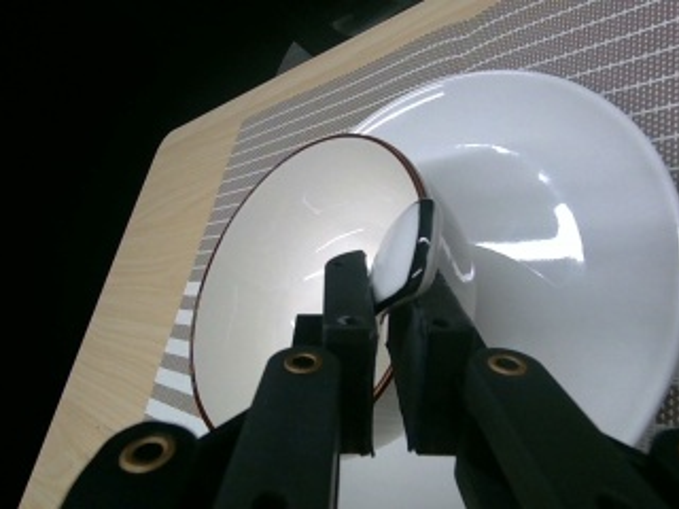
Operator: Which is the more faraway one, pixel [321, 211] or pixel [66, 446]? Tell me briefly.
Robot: As for pixel [321, 211] and pixel [66, 446], the farther away is pixel [66, 446].
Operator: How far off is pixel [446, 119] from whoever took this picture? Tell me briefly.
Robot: Relative to the camera, pixel [446, 119] sits at a depth of 215 mm.
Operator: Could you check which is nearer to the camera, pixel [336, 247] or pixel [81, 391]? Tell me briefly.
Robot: Depth-wise, of pixel [336, 247] and pixel [81, 391], the nearer is pixel [336, 247].
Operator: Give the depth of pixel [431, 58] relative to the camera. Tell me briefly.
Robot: Measured from the camera, pixel [431, 58] is 259 mm away.
